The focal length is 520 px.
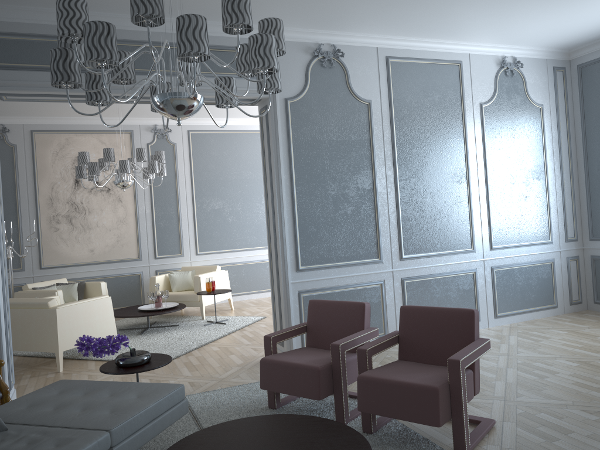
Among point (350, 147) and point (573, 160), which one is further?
point (573, 160)

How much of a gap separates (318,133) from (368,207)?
78 cm

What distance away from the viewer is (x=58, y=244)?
22.8 ft

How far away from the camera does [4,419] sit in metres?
2.35

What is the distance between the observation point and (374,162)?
15.0 ft

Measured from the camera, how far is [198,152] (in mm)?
7675

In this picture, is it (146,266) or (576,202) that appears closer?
(576,202)

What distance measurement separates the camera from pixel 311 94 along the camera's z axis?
4389 millimetres

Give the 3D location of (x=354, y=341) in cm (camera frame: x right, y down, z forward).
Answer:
(32, 73, 303)

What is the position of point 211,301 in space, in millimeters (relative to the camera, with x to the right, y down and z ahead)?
(-1131, 1089, 6617)

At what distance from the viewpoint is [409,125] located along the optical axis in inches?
187

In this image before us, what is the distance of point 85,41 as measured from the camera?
184 centimetres

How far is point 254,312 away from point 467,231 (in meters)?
3.03

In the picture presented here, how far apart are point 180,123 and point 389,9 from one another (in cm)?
243

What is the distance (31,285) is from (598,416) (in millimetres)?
5907

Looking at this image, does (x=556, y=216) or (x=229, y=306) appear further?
(x=229, y=306)

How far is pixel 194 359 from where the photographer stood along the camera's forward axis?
460 cm

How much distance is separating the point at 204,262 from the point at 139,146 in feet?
6.24

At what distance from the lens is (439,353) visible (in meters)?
2.87

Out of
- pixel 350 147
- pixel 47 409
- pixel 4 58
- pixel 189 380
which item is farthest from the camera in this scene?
pixel 350 147

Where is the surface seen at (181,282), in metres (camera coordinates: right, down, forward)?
(-1.57, 0.88, 6.91)

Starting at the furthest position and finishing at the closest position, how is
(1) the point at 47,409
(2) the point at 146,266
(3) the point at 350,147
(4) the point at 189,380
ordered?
(2) the point at 146,266 → (3) the point at 350,147 → (4) the point at 189,380 → (1) the point at 47,409

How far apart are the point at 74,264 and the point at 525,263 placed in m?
5.58
